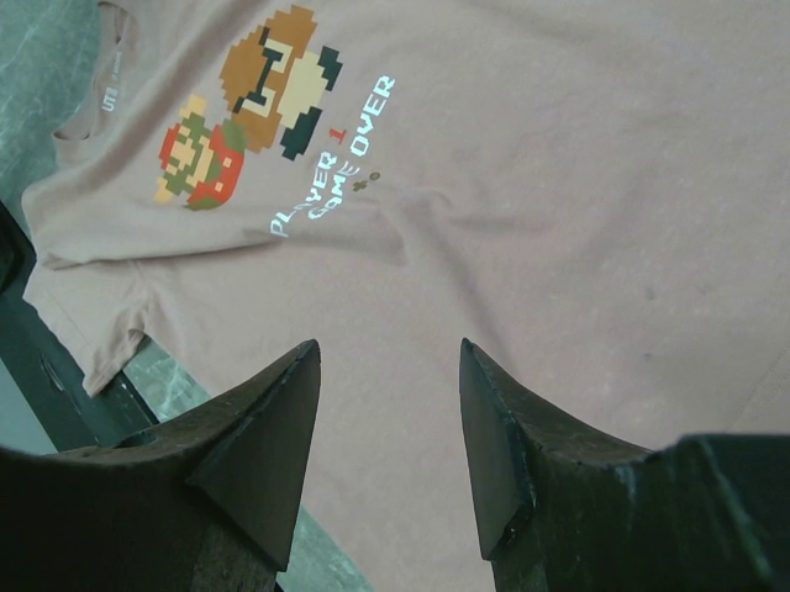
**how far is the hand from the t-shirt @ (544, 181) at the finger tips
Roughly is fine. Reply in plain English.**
17 cm from the fingertips.

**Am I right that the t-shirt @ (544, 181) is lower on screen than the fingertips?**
No.

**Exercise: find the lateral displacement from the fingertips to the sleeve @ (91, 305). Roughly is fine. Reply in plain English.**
Around 29 cm left.

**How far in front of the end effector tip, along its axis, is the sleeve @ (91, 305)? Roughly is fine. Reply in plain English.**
20 cm more.

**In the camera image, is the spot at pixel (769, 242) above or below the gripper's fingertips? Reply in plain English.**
In the camera image, the spot at pixel (769, 242) is above the gripper's fingertips.

